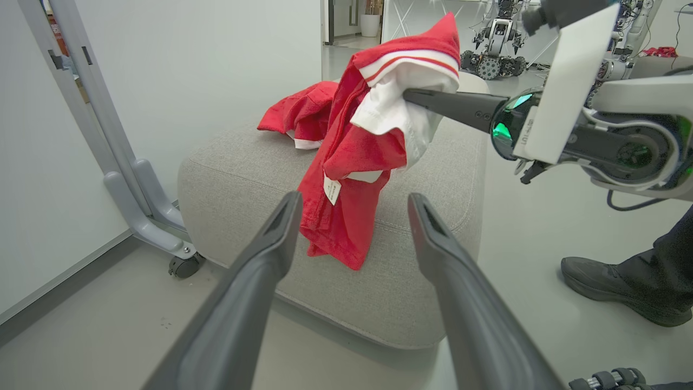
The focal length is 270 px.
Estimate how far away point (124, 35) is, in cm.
55.5
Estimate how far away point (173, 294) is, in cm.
60.7
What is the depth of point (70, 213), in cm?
54.1
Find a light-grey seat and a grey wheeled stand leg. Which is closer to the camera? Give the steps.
Light-grey seat: pixel (241, 171), depth ≈ 44.1 cm
Grey wheeled stand leg: pixel (184, 266), depth ≈ 63.5 cm
Depths: 44.1 < 63.5
Closer: light-grey seat
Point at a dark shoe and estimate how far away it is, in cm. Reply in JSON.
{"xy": [593, 278], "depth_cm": 63.1}
